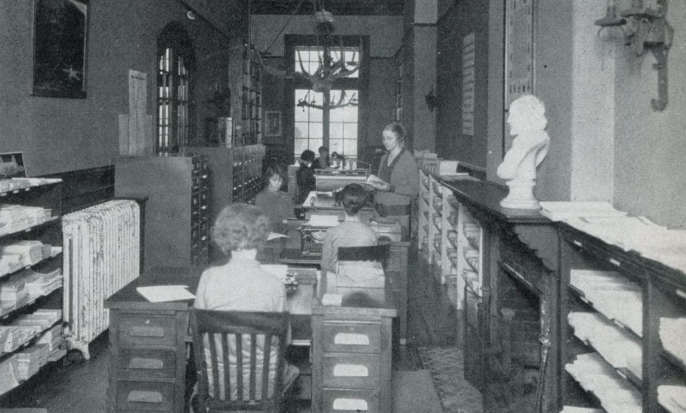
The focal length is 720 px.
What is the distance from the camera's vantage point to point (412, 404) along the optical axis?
14.9ft

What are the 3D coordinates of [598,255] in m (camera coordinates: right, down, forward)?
(1.02, 0.19, 2.86)

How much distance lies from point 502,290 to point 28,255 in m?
2.90

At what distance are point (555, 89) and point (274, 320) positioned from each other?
218 centimetres

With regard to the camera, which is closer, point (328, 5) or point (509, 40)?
point (509, 40)

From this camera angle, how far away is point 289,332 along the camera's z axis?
3295 mm

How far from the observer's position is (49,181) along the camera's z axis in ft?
15.4

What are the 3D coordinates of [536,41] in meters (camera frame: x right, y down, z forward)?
(1.40, -1.20, 5.20)

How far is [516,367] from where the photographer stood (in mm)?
4066

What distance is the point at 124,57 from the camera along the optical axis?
24.7 feet

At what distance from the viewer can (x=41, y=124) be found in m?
5.54

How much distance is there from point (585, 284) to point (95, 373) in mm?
3486

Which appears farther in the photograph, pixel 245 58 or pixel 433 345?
pixel 245 58

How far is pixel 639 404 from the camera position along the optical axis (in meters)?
2.67

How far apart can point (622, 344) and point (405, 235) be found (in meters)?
3.53

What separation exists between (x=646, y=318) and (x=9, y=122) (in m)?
4.37

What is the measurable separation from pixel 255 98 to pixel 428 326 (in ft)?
33.3

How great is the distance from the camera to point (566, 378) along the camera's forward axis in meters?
3.35

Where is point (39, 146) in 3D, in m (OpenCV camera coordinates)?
(-2.32, -0.46, 5.50)

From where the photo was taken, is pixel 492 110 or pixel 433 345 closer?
pixel 433 345

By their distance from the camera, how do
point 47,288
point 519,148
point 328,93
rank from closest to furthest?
point 519,148
point 47,288
point 328,93

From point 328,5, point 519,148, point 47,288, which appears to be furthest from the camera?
point 328,5

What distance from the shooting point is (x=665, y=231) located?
2.73 metres
